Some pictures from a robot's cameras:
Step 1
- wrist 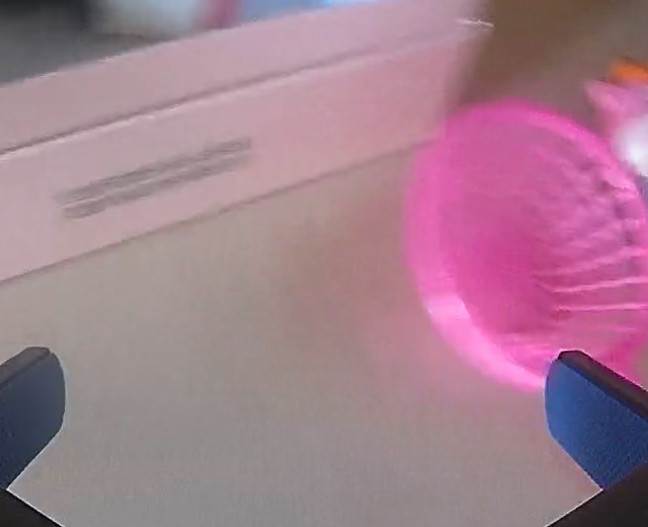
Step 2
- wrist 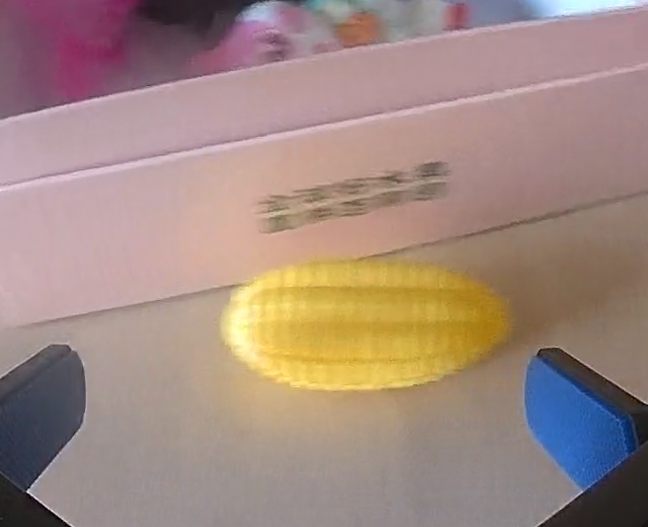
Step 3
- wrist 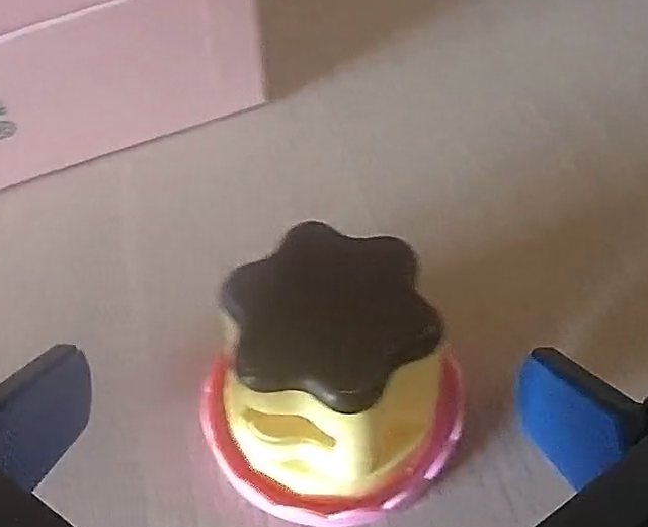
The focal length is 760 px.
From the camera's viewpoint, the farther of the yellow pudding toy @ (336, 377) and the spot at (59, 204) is the spot at (59, 204).
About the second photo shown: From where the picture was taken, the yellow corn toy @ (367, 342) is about 17 cm away.
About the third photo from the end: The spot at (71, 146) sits 16 cm from the camera.
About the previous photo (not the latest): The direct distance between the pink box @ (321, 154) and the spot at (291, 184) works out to 1 cm.
